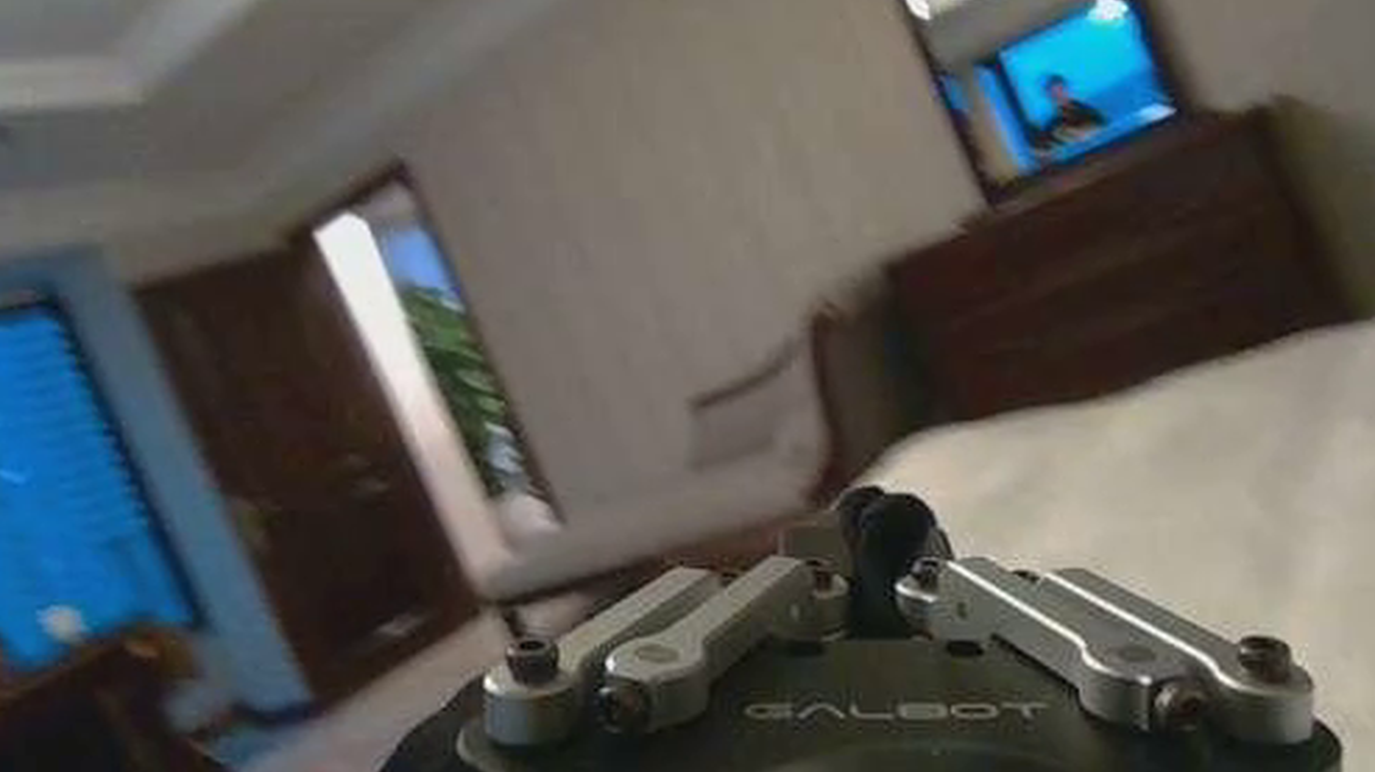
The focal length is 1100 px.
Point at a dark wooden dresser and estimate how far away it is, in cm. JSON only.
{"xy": [1167, 257], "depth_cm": 284.6}
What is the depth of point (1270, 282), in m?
2.743
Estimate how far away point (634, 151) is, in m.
4.093
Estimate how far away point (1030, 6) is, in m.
3.301
